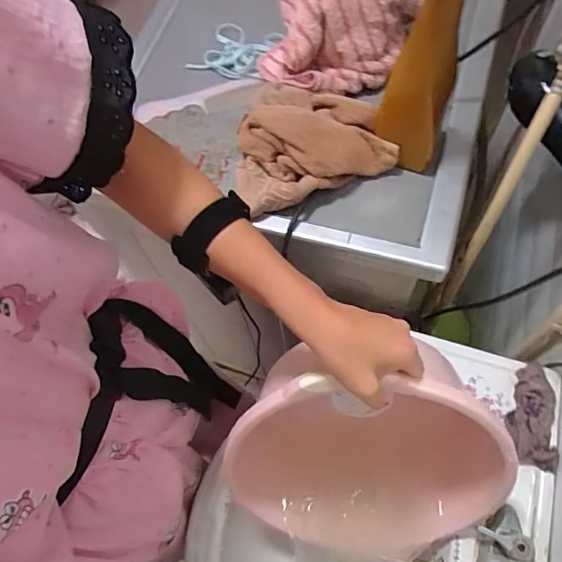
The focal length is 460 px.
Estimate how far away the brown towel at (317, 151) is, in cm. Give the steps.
Endpoints: (239, 150), (399, 150)
Physical size ≈ 21.8 cm
Apparent size = 399 - 239 = 160 px
Depth = focal length × physical size / apparent size = 460 × 21.8 / 160 = 62.7 cm
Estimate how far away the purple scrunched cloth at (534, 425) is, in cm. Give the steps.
Endpoints: (535, 363), (539, 469)
Physical size ≈ 14.3 cm
Apparent size = √((539 - 535)² + (469 - 363)²) = 106 px
Depth = focal length × physical size / apparent size = 460 × 14.3 / 106 = 62.1 cm
